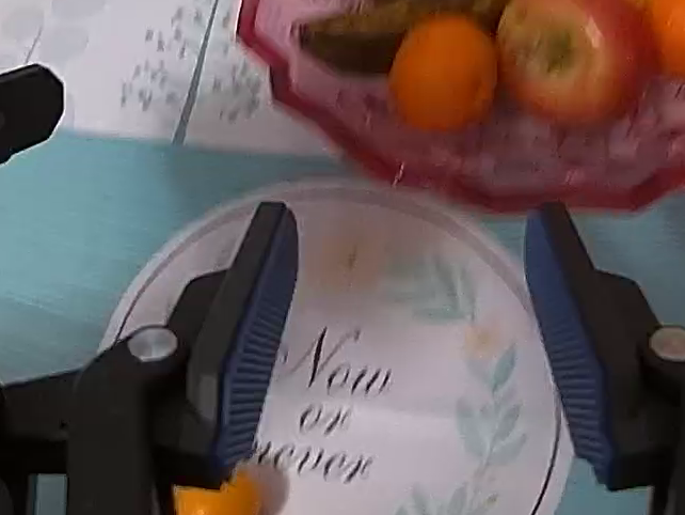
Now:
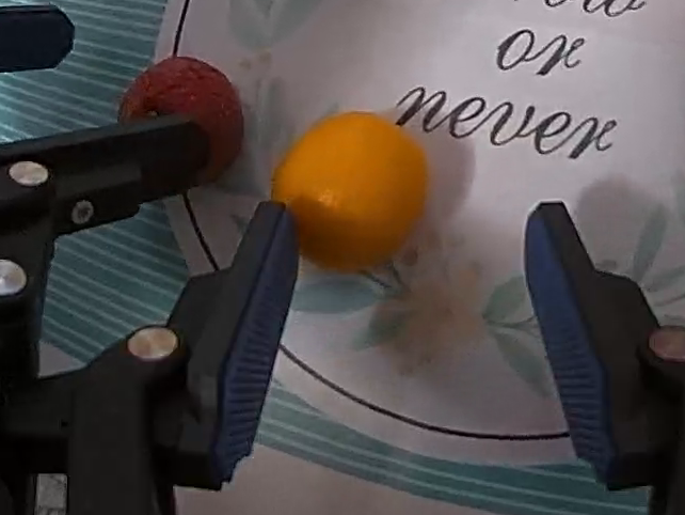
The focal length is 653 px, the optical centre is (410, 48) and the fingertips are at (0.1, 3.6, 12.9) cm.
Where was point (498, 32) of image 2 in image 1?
[300, 406]
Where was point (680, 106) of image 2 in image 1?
[415, 447]
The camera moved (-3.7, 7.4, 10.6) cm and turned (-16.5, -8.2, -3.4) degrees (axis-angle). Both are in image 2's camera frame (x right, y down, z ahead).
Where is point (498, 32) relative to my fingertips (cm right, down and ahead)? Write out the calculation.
Same point in image 1: (300, 406)
Lens distortion: too large to triangulate
Depth by eye ~ 16.4 cm
Right of the camera = (x - centre x) * depth / focal length = (498 - 410) * 16.4 / 653 = 2.2 cm
Down from the camera = (y - centre y) * depth / focal length = (32 - 48) * 16.4 / 653 = -0.4 cm
From the fingertips = (right, down, depth) - fingertips = (2.2, -0.4, 16.4) - (0.1, 3.6, 12.9) = (2.1, -4.0, 3.5) cm
If I closed now, would that point be between the fingertips? no
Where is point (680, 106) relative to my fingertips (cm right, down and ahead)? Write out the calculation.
Same point in image 1: (415, 447)
Lens distortion: too large to triangulate
Depth by eye ~ 14.8 cm
Right of the camera ~ 6.5 cm
Down from the camera ~ 1.4 cm
From the fingertips = (right, down, depth) - fingertips = (6.5, 1.4, 14.8) - (0.1, 3.6, 12.9) = (6.4, -2.2, 1.9) cm
If I closed now, would that point be between the fingertips? no
